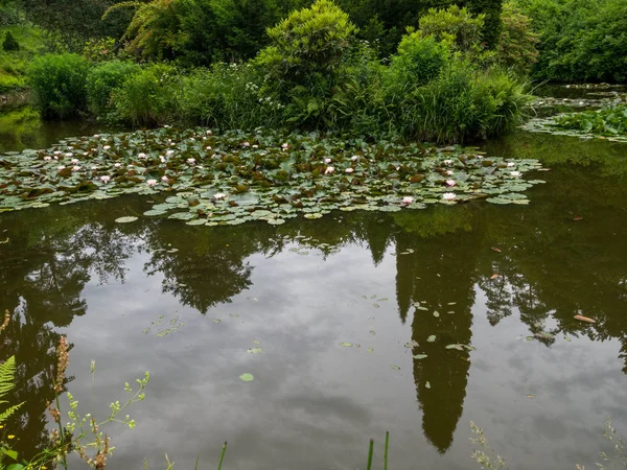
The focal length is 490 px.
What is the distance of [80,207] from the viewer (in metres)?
4.34

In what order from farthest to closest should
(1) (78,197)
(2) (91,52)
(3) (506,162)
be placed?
(2) (91,52) → (3) (506,162) → (1) (78,197)

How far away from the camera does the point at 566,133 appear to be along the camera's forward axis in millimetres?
7242

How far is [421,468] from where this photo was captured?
5.00ft

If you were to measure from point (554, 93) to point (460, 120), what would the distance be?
8798 millimetres

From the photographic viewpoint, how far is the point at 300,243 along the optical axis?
344cm

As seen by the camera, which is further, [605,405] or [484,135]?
[484,135]

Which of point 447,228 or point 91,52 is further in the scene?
point 91,52

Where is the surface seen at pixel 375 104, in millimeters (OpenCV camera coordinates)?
(886, -1854, 6953)

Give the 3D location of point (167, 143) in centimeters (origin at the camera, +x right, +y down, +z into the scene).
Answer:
(-195, -122, 651)

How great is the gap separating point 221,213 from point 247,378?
208cm

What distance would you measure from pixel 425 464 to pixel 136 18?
14057 mm

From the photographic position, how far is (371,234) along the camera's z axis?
11.7 feet

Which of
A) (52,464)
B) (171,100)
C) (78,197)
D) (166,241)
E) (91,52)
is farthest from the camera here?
(91,52)

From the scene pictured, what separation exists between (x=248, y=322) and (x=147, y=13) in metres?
12.0

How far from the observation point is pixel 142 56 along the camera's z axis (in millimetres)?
12992

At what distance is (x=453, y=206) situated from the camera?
4043mm

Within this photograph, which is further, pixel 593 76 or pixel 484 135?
pixel 593 76

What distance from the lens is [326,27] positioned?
23.5 ft

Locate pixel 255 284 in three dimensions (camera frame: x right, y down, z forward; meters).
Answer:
(-0.34, 0.29, 2.84)

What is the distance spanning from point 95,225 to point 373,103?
4.41 meters

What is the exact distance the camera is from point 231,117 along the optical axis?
7867 millimetres

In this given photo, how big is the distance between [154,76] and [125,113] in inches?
34.3
